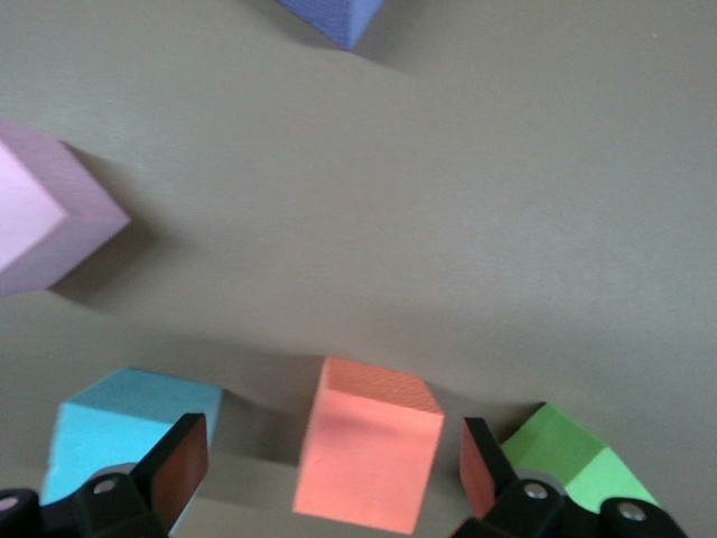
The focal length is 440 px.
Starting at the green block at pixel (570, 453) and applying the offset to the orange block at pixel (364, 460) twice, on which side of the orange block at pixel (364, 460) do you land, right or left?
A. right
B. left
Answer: B. left
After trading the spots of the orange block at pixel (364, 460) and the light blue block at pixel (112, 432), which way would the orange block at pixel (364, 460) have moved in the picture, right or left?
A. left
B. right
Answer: A. left
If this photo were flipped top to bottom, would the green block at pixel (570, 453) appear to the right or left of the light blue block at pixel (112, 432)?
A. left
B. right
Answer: B. right
